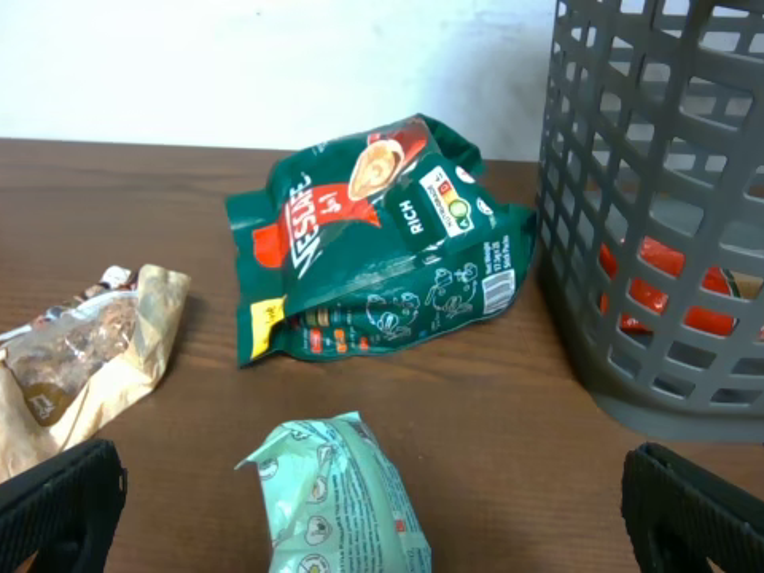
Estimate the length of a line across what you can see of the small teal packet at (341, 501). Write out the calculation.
Physical size: about 6.1 cm
Endpoints: (268, 522), (403, 484)
Apparent size = sqrt((403 - 268)^2 + (522 - 484)^2) = 140 px
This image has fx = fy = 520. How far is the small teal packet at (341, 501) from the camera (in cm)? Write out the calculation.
Depth = focal length * physical size / apparent size = 520 * 6.1 / 140 = 22.7 cm
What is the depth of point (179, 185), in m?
0.53
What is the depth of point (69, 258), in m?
0.42
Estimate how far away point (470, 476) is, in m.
0.27
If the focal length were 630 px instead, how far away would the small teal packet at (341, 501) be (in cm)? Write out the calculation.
Depth = focal length * physical size / apparent size = 630 * 6.1 / 140 = 27.4 cm
